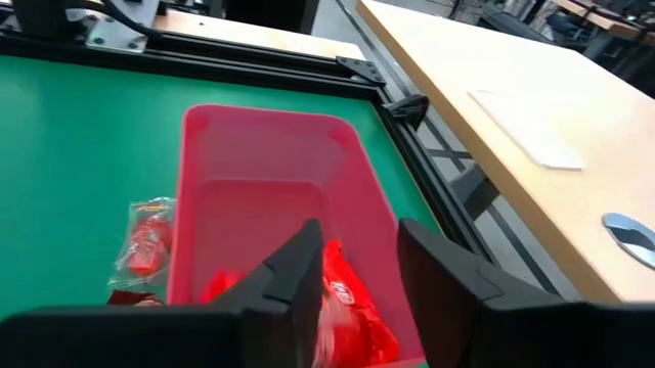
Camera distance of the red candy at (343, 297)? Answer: 8.1 inches.
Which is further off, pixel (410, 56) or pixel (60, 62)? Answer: Pixel (410, 56).
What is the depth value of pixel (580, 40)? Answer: 97.5 inches.
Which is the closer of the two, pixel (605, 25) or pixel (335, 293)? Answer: Pixel (335, 293).
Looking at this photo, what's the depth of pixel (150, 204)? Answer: 9.3 inches.
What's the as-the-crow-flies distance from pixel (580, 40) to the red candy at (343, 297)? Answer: 125.6 inches.
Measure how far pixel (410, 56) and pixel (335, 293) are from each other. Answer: 19.5 inches.
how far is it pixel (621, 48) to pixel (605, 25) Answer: 13.9 inches.
